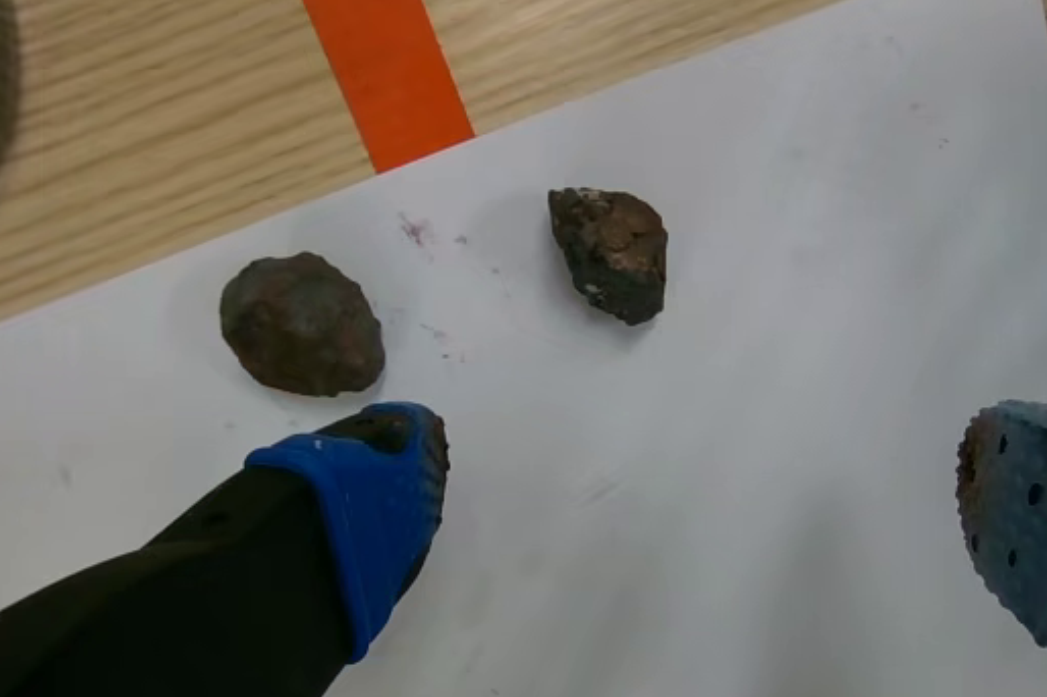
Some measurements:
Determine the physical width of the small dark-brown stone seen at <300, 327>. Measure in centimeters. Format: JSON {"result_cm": 2.5}
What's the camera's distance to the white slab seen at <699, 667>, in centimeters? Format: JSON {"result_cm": 18.4}
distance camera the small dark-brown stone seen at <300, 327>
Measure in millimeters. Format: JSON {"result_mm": 137}
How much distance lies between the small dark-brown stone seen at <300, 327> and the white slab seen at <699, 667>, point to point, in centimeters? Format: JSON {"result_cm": 11.2}
